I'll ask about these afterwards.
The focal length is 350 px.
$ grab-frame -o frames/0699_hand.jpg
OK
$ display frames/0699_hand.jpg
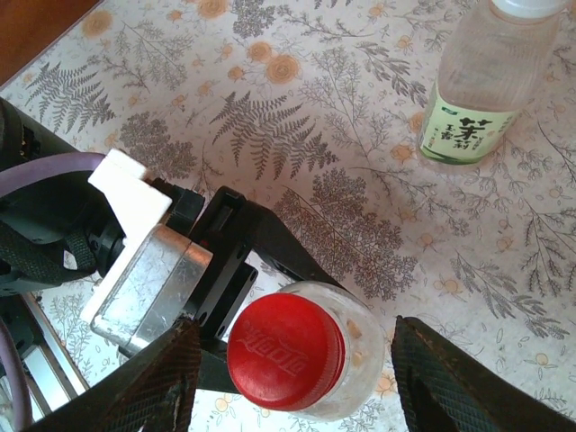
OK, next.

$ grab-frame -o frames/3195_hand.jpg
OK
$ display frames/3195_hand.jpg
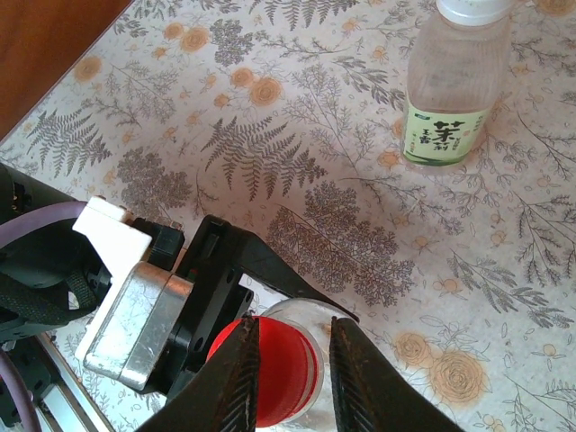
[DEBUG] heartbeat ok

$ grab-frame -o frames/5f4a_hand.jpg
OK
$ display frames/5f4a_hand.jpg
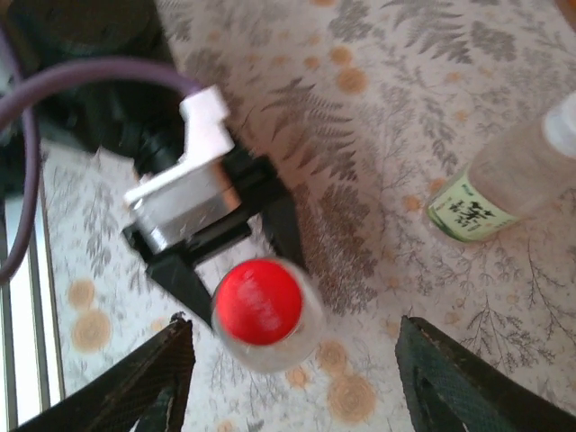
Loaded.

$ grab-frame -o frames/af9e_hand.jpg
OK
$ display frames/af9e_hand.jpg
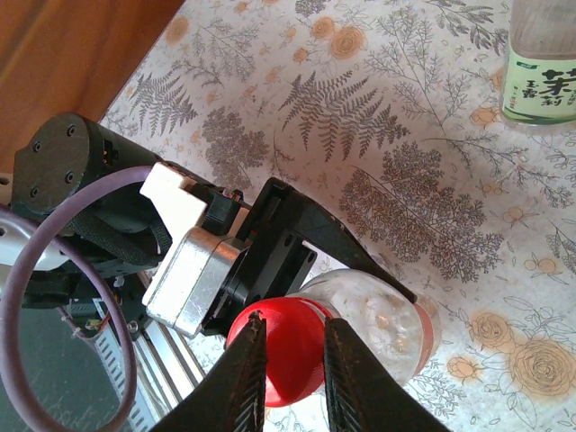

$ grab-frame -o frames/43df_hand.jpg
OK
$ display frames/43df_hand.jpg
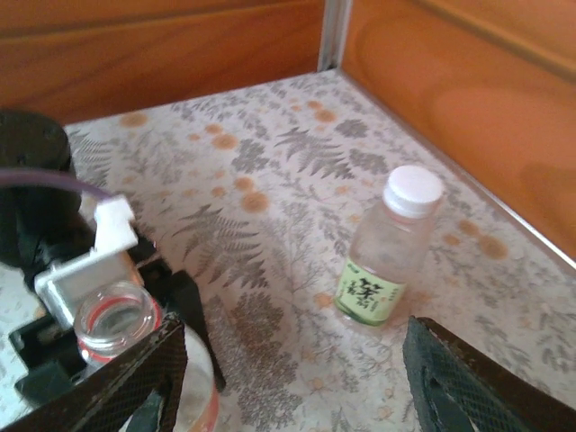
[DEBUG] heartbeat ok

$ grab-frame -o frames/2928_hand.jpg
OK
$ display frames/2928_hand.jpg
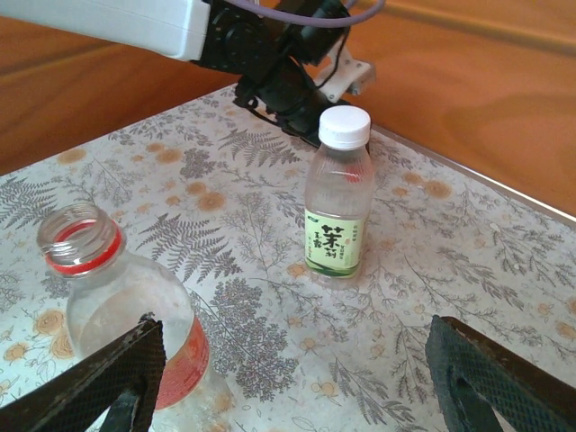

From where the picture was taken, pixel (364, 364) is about 33.7 cm away.
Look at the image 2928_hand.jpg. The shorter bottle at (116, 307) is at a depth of 15.7 cm.
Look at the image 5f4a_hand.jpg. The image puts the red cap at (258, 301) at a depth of 11.9 cm.
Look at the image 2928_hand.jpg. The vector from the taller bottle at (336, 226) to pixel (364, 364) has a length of 13.9 cm.
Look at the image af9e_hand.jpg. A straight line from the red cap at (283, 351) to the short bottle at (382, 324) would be 8.4 cm long.
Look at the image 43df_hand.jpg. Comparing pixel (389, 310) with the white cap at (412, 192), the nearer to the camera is the white cap at (412, 192).
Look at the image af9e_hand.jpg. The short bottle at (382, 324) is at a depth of 16.7 cm.
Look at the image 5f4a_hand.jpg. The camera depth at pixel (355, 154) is 41.2 cm.
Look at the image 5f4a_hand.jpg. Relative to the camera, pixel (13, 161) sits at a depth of 39.1 cm.
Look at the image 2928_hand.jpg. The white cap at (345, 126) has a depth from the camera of 26.4 cm.
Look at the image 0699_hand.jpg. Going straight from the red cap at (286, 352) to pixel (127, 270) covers 6.6 cm.
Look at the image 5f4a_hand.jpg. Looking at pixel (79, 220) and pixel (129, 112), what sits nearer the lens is pixel (129, 112).
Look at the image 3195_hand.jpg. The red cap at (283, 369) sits 9.8 cm from the camera.
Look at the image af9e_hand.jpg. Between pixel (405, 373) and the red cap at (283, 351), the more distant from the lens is pixel (405, 373).
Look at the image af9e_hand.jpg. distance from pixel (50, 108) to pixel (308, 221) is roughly 60.9 cm
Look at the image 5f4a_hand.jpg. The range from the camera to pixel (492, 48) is 46.1 cm.
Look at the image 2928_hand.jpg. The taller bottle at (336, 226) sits 31.9 cm from the camera.
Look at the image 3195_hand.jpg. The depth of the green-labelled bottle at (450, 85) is 22.3 cm.
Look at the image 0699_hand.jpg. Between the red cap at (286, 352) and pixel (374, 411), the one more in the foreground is the red cap at (286, 352).
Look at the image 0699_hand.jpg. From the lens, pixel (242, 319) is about 9.3 cm away.
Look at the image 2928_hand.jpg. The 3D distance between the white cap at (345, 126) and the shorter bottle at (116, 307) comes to 19.5 cm.
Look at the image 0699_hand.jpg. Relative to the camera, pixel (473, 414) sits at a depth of 5.6 cm.
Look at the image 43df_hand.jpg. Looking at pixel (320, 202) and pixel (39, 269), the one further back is pixel (320, 202).
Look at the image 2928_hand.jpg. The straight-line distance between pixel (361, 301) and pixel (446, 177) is 26.2 cm.
